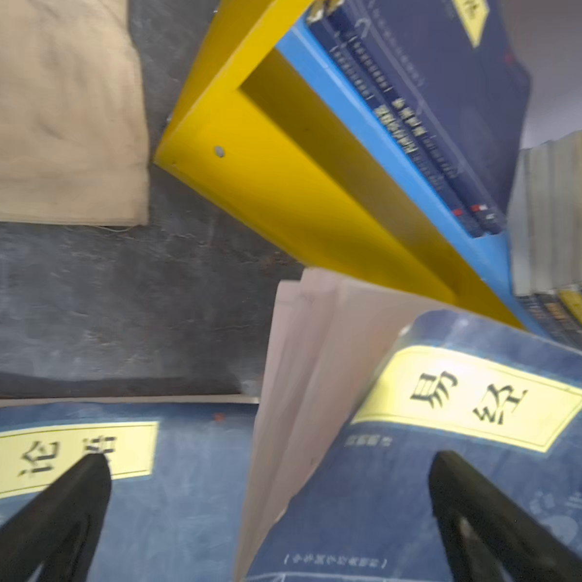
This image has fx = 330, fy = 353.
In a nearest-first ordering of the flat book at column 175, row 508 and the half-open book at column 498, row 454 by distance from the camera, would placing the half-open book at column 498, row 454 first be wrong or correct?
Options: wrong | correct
correct
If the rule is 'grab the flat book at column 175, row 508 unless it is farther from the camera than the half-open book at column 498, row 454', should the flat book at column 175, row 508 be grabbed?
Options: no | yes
no
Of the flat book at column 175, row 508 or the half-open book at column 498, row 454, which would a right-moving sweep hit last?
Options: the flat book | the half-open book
the half-open book
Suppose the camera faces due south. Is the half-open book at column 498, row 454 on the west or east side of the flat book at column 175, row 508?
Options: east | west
west
